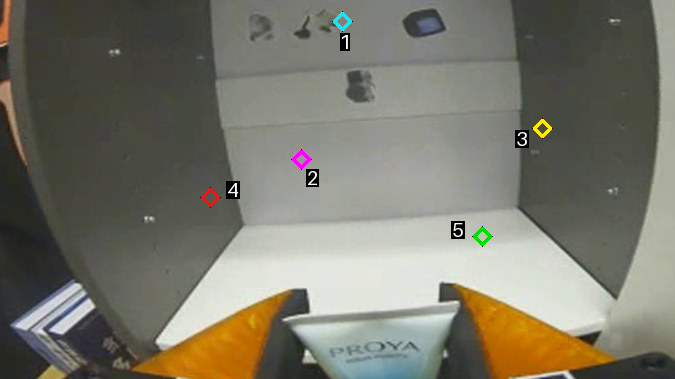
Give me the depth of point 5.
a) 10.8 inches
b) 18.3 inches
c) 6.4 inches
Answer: b
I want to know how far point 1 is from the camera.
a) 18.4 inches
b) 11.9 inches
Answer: a
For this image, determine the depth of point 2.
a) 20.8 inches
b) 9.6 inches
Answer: a
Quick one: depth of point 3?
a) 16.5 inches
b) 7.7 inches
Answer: a
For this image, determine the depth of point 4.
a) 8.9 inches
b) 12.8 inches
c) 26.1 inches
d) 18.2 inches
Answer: d
